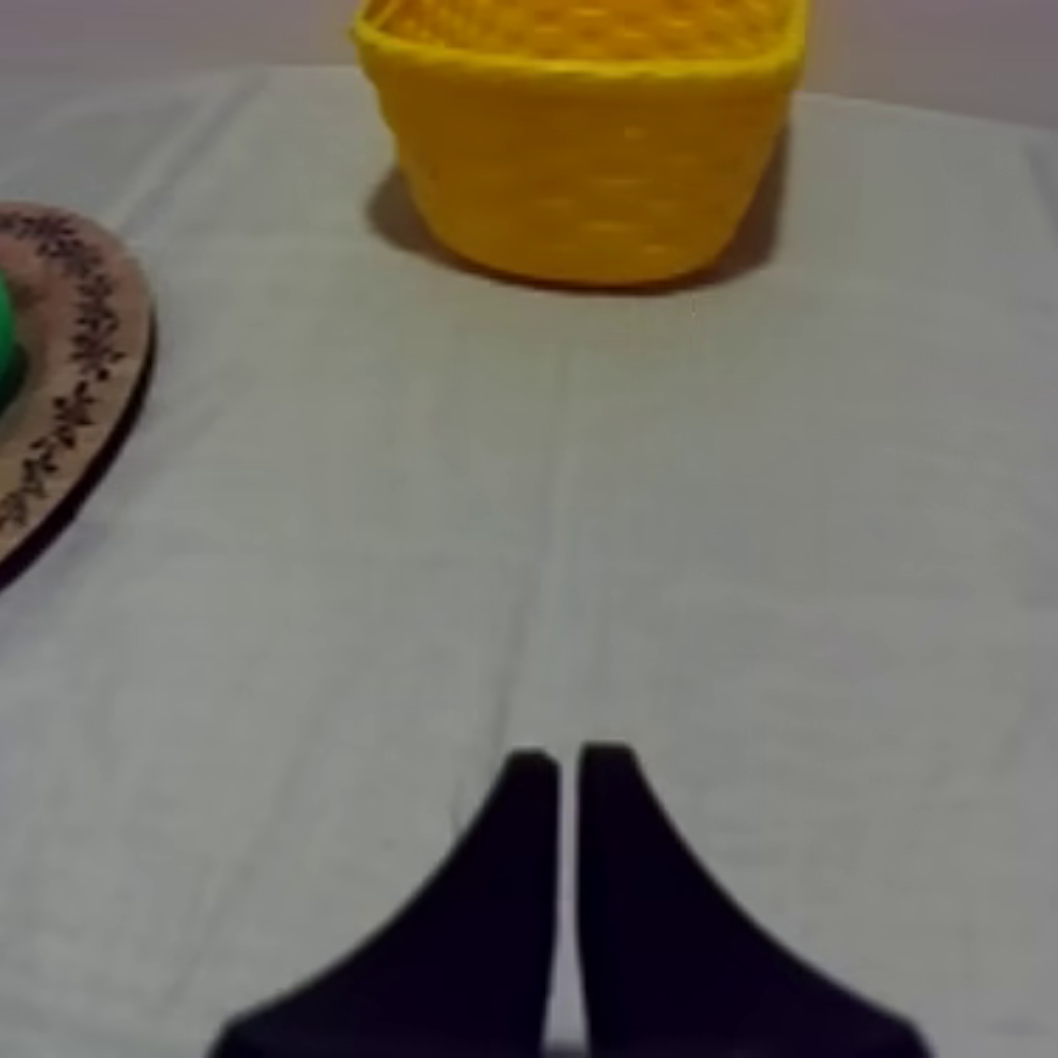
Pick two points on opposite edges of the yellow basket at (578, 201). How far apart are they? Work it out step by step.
Actual size ≈ 15.1 cm
Edges: (395, 144), (778, 144)
Size in pixels = 778 - 395 = 383 px
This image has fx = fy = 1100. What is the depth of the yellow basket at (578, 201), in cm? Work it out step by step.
Distance from the camera = focal length · actual size / size in pixels = 1100 · 15.1 / 383 = 43.4 cm
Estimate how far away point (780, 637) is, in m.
0.33
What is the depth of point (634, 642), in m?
0.32
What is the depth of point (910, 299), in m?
0.46
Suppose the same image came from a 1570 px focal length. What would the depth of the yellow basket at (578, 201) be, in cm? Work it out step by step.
Distance from the camera = focal length · actual size / size in pixels = 1570 · 15.1 / 383 = 61.9 cm
